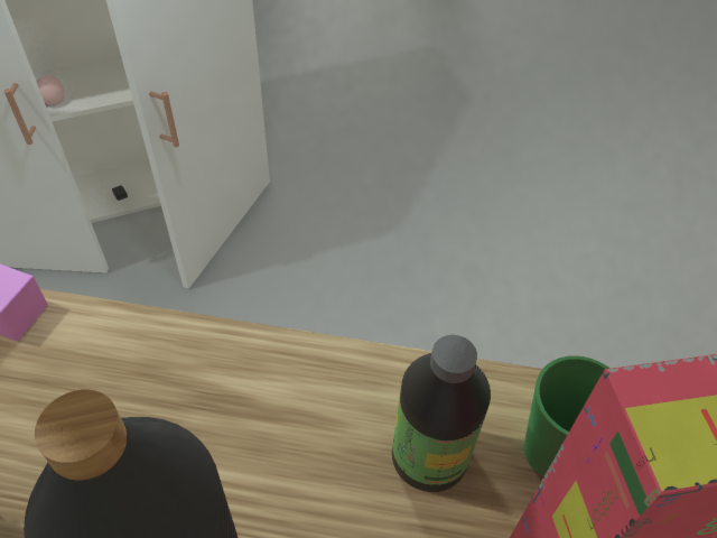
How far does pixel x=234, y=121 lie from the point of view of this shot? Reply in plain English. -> It's roughly 149.7 centimetres from the lens.
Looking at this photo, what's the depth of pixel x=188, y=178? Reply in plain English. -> Around 139.9 centimetres.
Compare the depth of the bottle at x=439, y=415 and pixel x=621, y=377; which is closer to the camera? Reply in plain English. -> I'd say pixel x=621, y=377.
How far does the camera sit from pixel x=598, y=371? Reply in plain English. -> Maybe 54.9 centimetres.
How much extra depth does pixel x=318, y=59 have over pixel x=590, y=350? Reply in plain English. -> Pixel x=318, y=59 sits 62.1 centimetres further back.
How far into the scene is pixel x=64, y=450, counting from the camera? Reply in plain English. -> It's 26.0 centimetres away.
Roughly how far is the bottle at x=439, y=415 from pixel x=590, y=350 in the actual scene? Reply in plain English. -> Best guess: 109.5 centimetres.
